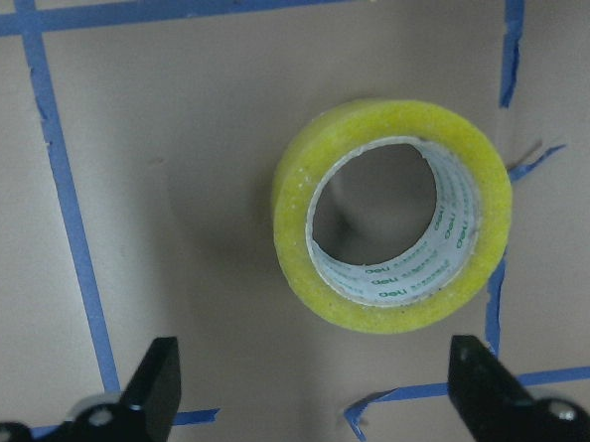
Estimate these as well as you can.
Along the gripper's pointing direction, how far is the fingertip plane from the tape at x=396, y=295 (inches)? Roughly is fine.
Approx. 3in.

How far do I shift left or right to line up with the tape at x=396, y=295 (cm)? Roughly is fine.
Around 5cm to the right.

